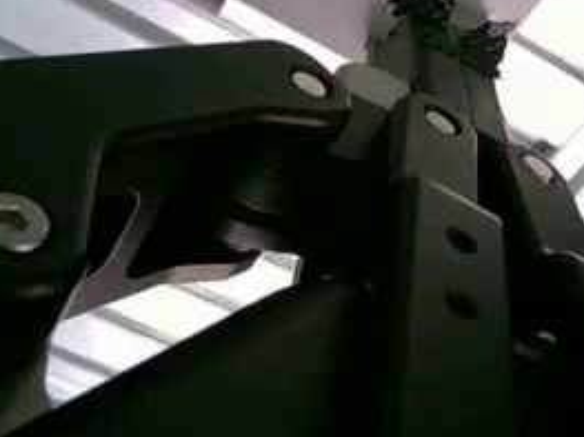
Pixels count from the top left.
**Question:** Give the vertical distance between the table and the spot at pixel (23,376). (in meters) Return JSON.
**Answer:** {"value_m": 0.270}

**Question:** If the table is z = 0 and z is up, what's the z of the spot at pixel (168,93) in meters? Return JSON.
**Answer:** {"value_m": 0.235}

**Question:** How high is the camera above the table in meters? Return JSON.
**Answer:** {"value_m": 0.319}

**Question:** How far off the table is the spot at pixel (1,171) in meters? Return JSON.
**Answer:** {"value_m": 0.257}

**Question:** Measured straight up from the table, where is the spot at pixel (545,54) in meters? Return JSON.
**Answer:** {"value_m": 0.000}

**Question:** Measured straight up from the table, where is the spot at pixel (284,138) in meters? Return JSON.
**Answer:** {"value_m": 0.230}

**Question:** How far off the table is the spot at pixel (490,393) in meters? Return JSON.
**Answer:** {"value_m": 0.271}

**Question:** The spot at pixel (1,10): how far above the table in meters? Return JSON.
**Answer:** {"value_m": 0.000}

